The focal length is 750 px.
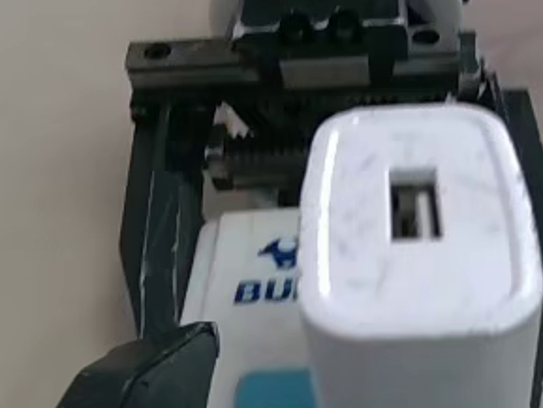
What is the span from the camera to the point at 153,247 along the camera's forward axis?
173mm

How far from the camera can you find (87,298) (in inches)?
7.63

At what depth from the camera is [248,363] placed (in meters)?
0.134

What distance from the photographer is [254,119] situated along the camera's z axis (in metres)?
0.187

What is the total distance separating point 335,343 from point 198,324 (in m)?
0.027

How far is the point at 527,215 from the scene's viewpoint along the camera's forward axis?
3.60 inches

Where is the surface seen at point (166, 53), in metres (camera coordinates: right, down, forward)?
(-0.024, -0.035, 0.186)

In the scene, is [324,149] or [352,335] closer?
[352,335]

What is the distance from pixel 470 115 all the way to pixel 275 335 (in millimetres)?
56

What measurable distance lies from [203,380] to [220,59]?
10.0 centimetres

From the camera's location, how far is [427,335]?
78 mm

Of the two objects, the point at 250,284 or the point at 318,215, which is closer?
the point at 318,215

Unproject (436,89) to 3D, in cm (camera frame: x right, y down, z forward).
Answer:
(4.0, -2.8, 17.9)

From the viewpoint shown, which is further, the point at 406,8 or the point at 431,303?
the point at 406,8

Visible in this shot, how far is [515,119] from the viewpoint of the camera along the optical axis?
0.565 feet

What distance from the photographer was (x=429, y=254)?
0.088m
